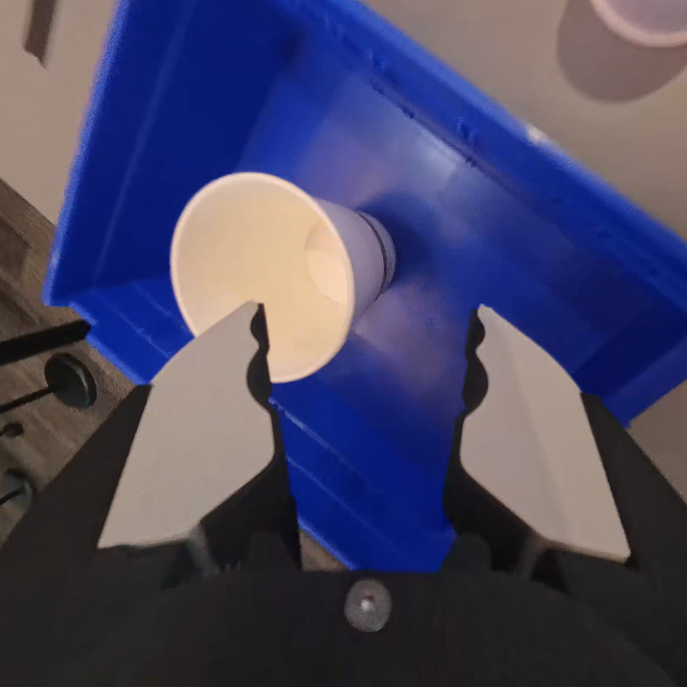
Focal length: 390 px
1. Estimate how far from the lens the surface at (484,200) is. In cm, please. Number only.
22.3
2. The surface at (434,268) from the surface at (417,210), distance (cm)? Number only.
3.7
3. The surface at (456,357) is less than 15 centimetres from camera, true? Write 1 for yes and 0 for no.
0
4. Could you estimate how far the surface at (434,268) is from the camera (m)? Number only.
0.246
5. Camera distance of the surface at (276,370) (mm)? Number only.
181
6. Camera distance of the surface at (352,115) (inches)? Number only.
9.3
